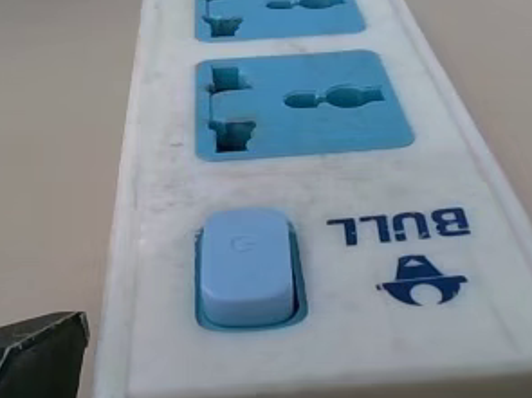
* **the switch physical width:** 1.1 cm
